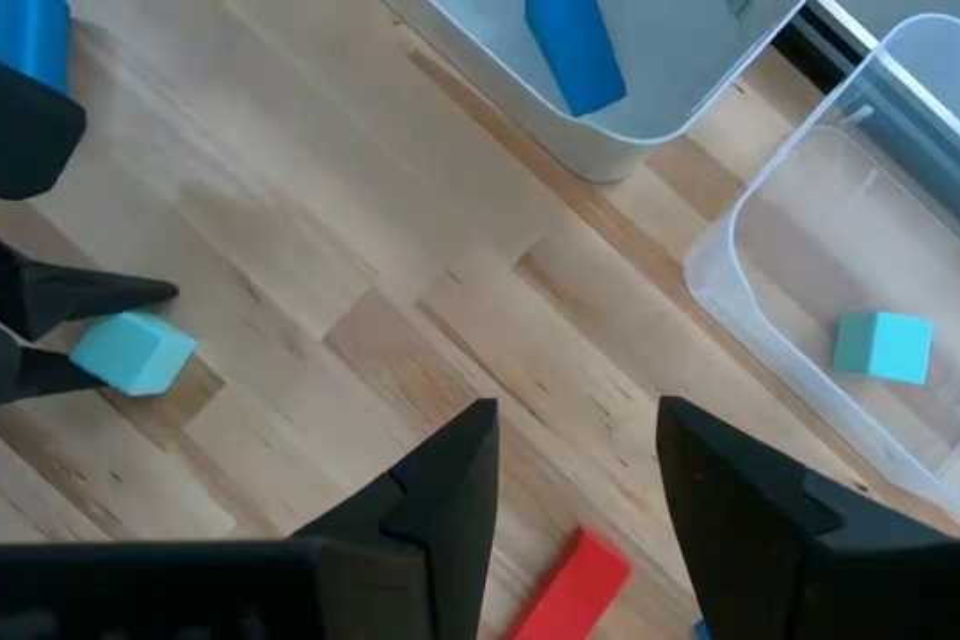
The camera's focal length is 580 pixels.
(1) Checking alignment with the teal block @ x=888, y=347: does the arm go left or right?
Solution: right
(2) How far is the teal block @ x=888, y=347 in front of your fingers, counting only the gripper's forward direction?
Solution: 0.149 m
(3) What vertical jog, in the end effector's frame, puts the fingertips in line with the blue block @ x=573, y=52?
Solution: up 0.081 m
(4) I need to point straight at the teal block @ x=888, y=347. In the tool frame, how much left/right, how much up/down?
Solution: right 0.154 m, then down 0.049 m
